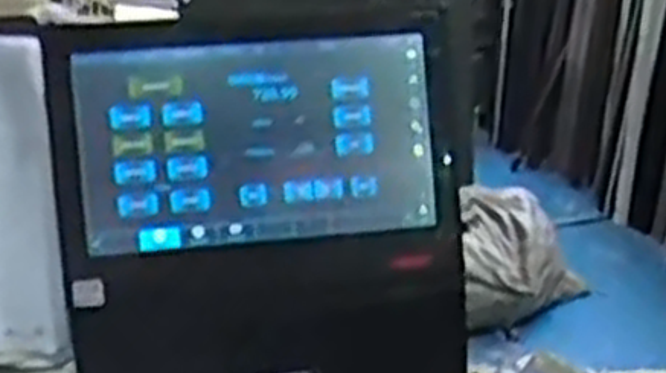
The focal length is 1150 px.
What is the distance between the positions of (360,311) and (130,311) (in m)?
0.215

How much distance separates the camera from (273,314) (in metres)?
1.098

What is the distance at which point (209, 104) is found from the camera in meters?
1.069

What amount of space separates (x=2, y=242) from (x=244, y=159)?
23.5 cm

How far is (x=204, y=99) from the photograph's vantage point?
3.505 feet

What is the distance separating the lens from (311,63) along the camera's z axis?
41.71 inches

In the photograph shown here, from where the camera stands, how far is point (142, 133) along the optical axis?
3.419ft

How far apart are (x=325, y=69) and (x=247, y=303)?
0.763 feet

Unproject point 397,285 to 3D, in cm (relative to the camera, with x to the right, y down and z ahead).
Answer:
(6.1, 9.4, 109.1)

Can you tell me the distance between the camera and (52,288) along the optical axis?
1088 millimetres

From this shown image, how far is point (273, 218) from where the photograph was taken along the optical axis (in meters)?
1.051

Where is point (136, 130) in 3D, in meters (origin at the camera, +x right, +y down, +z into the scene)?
(-0.174, -0.050, 1.041)

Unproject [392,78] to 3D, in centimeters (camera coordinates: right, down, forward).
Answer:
(5.5, -10.0, 105.9)

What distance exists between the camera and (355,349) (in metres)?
1.119

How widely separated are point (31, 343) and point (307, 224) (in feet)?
0.918

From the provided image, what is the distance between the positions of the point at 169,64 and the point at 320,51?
13.6cm

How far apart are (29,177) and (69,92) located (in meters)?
0.102

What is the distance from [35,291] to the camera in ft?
3.572
